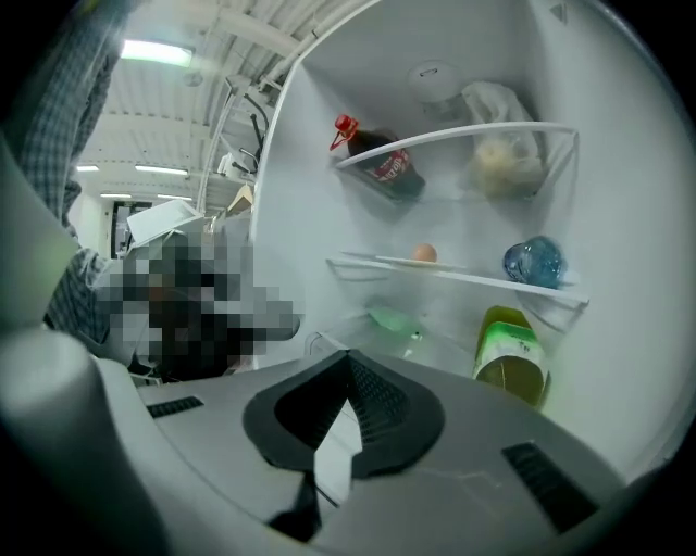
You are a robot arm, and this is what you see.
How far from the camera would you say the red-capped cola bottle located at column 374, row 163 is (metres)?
The z-distance from the camera to the red-capped cola bottle located at column 374, row 163 is 0.303 m.
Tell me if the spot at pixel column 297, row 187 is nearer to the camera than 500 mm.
Yes.
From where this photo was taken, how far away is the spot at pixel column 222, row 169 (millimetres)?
In camera coordinates, the spot at pixel column 222, row 169 has a depth of 832 mm.
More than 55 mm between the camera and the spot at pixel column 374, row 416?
Yes.
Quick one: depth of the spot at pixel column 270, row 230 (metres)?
Along the camera's viewing axis, the spot at pixel column 270, row 230 is 0.254 m out.
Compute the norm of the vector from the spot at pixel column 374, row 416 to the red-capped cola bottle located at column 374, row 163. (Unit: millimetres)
The direct distance between the spot at pixel column 374, row 416 and the red-capped cola bottle located at column 374, row 163 works out to 387 mm.
